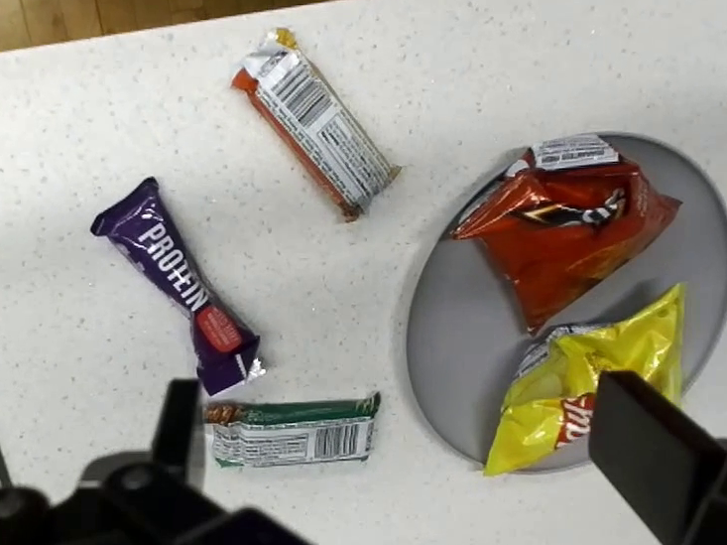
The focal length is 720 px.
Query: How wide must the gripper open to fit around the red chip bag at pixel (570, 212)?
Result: 0.104 metres
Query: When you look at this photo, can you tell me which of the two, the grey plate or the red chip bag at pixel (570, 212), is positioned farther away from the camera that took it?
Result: the grey plate
